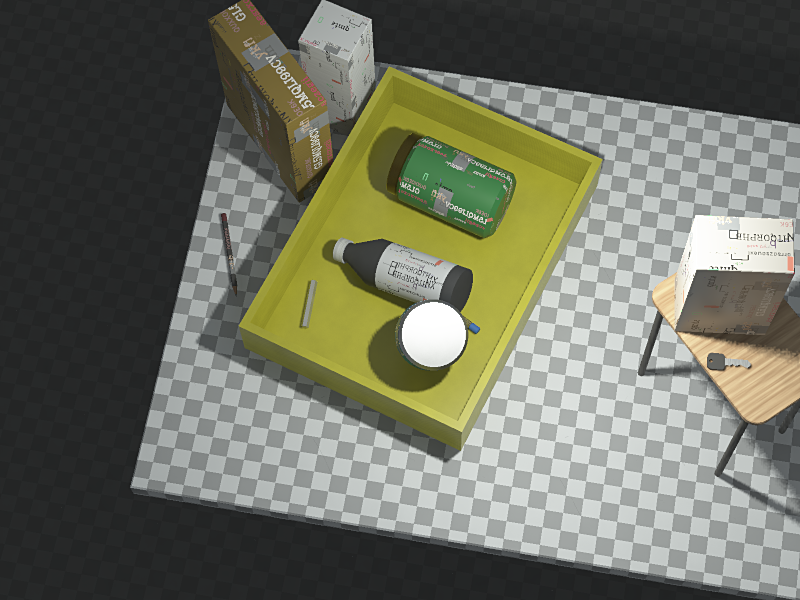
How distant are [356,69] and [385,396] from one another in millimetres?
408

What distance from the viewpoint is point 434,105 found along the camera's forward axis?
2247mm

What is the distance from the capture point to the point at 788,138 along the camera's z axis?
227.0cm

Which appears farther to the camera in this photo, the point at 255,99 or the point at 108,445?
the point at 108,445

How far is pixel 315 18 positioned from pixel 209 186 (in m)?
0.281

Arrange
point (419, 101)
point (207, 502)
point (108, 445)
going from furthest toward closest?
point (108, 445)
point (419, 101)
point (207, 502)

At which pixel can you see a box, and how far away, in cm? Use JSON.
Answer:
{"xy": [733, 274], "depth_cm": 176.1}

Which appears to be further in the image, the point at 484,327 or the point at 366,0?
the point at 366,0

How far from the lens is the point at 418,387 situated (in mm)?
2145

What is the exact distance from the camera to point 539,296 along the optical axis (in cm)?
218.2

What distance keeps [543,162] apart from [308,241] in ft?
1.051

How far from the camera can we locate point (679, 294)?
1883 millimetres

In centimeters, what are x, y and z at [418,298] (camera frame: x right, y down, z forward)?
(2.3, -0.2, 213.0)

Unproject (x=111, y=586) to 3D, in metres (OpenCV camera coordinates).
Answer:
(-0.456, 0.452, 2.751)

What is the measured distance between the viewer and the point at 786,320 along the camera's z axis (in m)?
1.916

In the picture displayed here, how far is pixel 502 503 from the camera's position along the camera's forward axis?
6.857 ft

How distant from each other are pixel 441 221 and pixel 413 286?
0.458 feet

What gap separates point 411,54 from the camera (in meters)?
3.108
